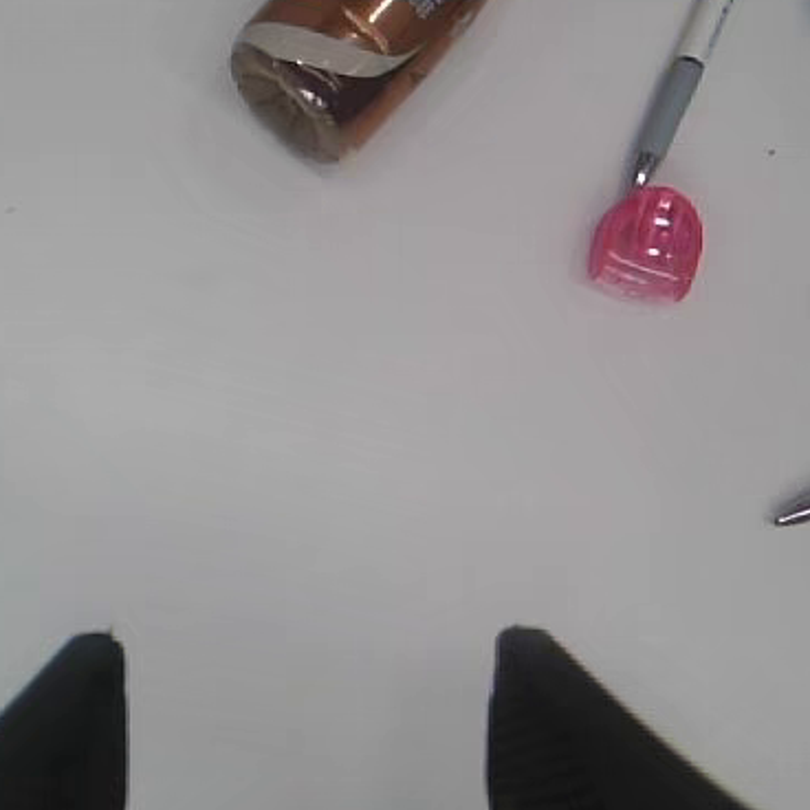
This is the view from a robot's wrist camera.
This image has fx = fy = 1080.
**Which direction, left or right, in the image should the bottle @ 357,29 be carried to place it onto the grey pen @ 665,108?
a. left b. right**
b

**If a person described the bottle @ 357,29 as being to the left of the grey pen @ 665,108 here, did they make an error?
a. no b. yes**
a

